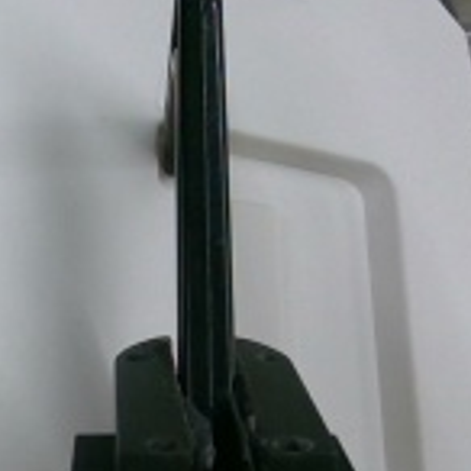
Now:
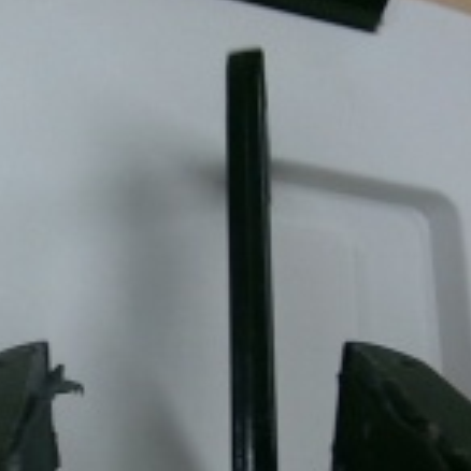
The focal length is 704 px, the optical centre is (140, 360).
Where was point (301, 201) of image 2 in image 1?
out of view
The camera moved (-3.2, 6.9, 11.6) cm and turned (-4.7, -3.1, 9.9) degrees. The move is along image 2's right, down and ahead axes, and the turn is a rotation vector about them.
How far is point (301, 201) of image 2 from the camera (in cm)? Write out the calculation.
Same point in image 1: out of view, so can't triangulate
Depth ≈ 16.9 cm
